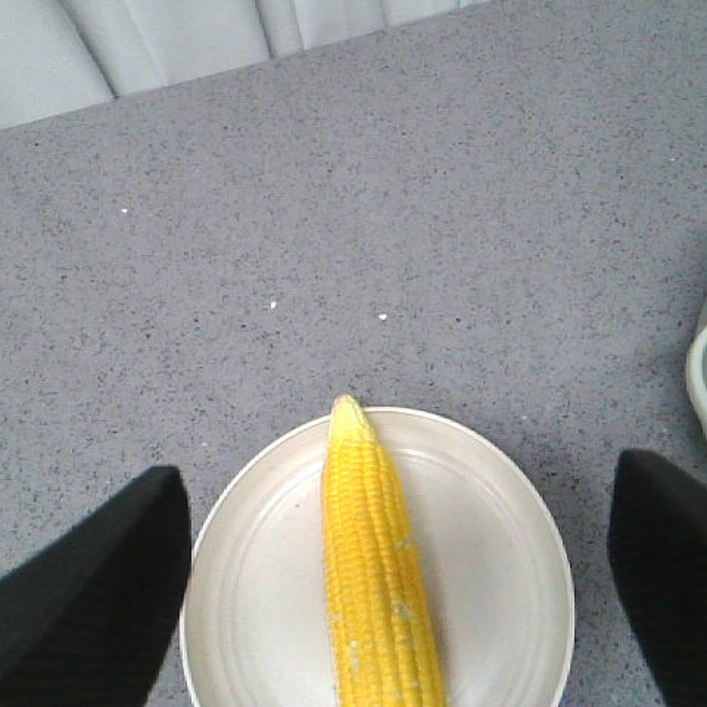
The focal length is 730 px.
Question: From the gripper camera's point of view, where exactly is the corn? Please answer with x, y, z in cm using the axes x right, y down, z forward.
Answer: [-0.5, 14.8, 33.3]

